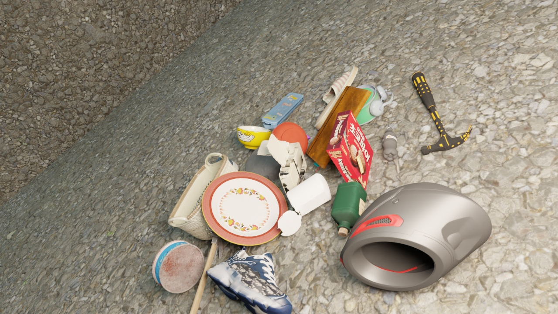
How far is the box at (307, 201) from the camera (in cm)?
101.4
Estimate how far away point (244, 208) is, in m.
1.050
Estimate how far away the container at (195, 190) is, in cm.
117.0
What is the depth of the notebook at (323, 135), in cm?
112.7
